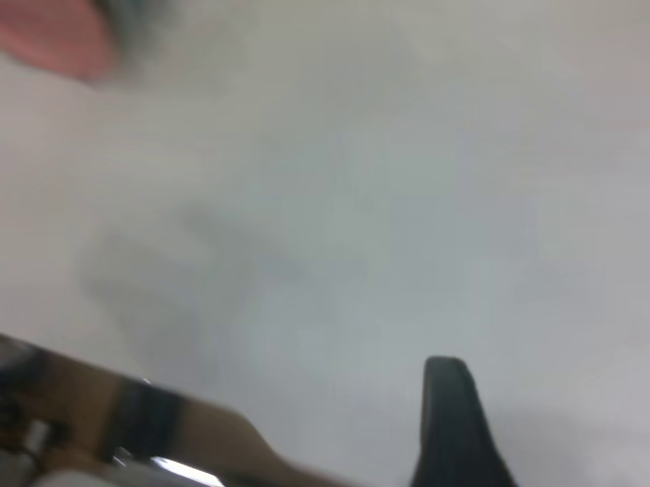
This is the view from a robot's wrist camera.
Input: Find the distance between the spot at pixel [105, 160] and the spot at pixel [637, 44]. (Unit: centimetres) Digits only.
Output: 48.6
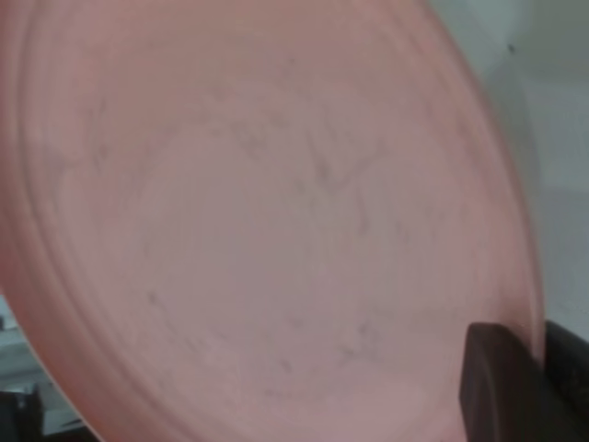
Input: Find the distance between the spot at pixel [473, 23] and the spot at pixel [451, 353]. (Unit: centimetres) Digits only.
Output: 12.3
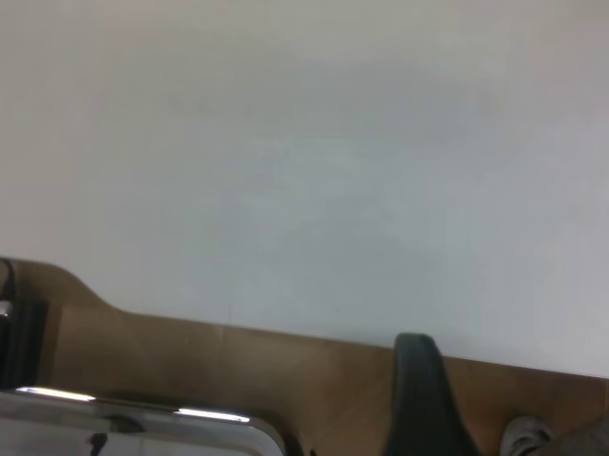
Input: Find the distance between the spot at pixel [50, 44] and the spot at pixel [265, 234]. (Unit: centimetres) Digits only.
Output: 20.6
